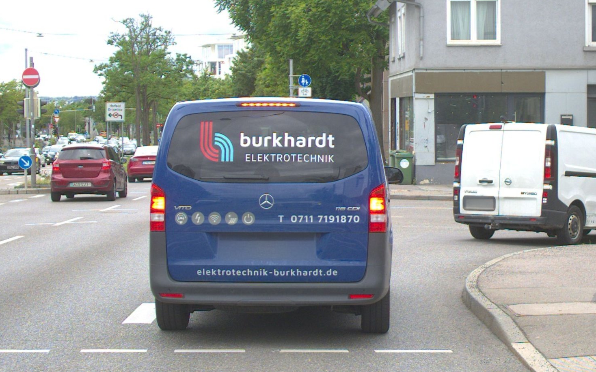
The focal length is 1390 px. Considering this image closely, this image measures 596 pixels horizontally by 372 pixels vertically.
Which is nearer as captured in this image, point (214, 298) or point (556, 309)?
point (214, 298)

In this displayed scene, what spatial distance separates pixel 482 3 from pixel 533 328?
1311 inches

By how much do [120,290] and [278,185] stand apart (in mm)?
5284

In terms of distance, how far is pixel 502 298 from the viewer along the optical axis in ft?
42.5

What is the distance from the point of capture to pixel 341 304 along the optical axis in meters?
9.92

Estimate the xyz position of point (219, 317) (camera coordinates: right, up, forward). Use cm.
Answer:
(-61, -100, 1068)

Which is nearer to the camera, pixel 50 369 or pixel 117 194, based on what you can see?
pixel 50 369

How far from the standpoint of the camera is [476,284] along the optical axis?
49.2ft

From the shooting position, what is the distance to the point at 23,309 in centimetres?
1285

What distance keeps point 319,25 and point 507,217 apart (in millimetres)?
36809

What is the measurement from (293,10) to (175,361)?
50714mm

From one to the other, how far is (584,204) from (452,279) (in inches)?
276

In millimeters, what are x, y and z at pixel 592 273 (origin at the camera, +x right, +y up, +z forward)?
(3282, -967, 15424)

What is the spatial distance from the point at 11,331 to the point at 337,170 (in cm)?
318

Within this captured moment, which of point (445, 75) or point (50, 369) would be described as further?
point (445, 75)

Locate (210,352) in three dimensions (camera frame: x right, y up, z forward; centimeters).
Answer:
(-66, -123, 1040)

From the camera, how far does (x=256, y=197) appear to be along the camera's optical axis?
32.7 ft

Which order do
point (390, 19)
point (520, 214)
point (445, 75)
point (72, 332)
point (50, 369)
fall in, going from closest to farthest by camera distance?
1. point (50, 369)
2. point (72, 332)
3. point (520, 214)
4. point (445, 75)
5. point (390, 19)

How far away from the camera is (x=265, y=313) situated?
992 centimetres

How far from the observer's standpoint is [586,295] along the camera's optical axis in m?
13.0

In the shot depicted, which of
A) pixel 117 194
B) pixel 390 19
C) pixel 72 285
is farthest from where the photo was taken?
pixel 390 19

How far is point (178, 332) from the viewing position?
1081cm

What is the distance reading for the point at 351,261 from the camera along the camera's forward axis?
9965 millimetres
